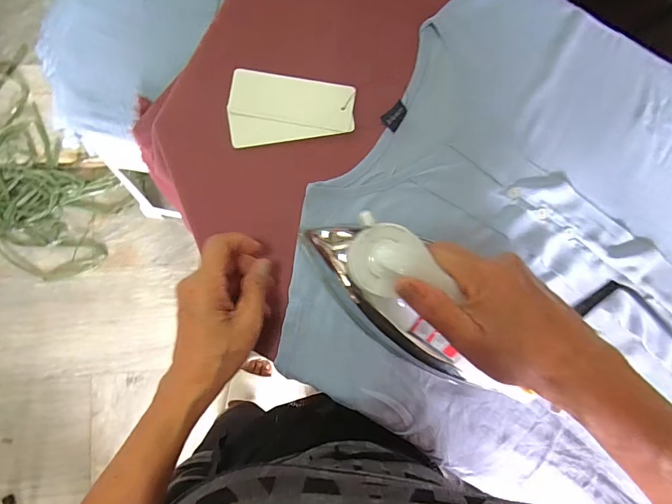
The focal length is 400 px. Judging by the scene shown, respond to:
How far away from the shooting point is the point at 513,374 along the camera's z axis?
0.256 metres

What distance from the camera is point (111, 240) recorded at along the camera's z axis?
1.114 m

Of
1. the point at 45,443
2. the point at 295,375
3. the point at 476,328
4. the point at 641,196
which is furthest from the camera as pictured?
the point at 45,443

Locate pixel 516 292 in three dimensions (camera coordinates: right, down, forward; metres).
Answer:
(0.112, 0.025, 0.266)

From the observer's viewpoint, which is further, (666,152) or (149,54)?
(149,54)

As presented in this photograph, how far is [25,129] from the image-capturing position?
1054 millimetres

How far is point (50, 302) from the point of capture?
1066mm

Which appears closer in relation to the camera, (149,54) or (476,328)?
(476,328)

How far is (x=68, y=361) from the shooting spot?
1052mm

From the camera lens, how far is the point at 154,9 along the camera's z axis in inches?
23.08

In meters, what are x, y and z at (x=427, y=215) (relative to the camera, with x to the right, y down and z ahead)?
(0.088, -0.036, 0.407)

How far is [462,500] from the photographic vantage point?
203 mm

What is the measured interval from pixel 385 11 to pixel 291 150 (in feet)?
0.560

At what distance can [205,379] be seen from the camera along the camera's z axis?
28.9 centimetres

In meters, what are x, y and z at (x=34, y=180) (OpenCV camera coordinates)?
(-0.856, -0.201, 1.065)

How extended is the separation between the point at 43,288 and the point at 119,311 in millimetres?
221

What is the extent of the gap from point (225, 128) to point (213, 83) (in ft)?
0.146

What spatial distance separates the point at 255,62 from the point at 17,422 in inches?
46.36

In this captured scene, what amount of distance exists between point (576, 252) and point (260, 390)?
0.868 m

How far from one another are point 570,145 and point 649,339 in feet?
0.675

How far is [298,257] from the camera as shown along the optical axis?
1.264ft

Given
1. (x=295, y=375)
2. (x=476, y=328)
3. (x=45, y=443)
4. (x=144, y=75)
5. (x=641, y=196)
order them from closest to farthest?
(x=476, y=328) < (x=295, y=375) < (x=641, y=196) < (x=144, y=75) < (x=45, y=443)

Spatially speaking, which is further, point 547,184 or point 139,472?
point 547,184
